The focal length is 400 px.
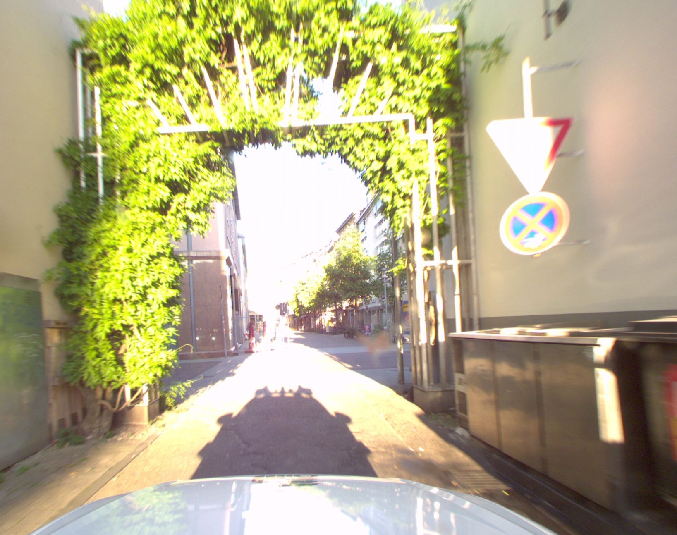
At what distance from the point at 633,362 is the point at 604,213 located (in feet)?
5.71

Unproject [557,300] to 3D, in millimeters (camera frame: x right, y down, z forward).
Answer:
(2391, 408, 4904)

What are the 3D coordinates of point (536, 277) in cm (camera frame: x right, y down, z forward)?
(232, 16, 528)

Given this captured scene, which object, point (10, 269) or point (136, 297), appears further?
point (136, 297)

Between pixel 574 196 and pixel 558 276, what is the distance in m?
0.84

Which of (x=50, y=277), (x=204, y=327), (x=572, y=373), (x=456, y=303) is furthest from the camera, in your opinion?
(x=204, y=327)

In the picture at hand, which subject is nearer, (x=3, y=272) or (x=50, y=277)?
(x=3, y=272)

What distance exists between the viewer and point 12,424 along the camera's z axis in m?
3.87

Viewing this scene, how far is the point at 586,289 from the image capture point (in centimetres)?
449

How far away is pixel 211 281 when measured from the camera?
20032 millimetres

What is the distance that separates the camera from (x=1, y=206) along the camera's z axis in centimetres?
392

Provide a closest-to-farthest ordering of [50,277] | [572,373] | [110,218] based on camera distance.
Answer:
[572,373] → [50,277] → [110,218]

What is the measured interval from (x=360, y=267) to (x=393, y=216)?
114 feet

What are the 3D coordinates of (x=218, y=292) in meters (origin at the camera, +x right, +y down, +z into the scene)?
(-6.32, 1.29, 20.06)

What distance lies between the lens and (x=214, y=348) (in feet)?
64.1

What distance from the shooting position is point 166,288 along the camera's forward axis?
19.3ft

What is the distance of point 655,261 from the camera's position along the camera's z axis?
3.77m

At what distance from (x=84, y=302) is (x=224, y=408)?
281 centimetres

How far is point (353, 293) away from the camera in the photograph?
3964 centimetres

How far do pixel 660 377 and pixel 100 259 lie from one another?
20.3ft

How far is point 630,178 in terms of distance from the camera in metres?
4.03

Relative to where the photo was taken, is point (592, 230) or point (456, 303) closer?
point (592, 230)

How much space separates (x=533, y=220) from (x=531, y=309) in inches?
52.3
